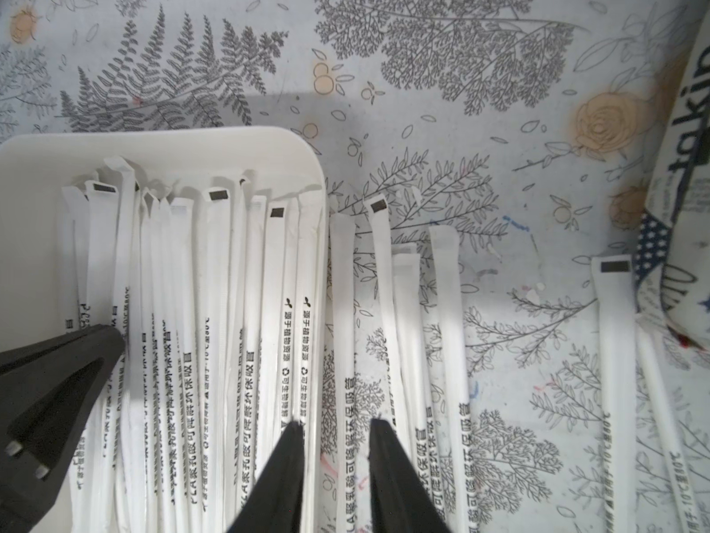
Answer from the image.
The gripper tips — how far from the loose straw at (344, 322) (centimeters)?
Roughly 7.6 centimeters.
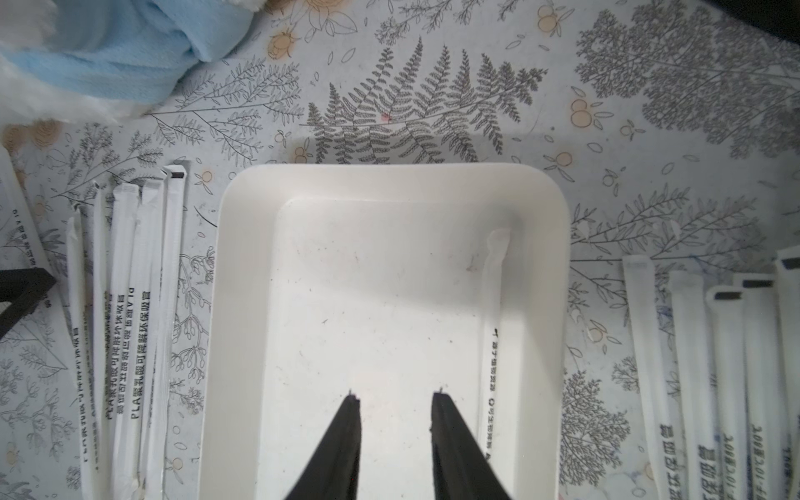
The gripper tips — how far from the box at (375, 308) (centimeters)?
Roughly 8.7 centimeters.
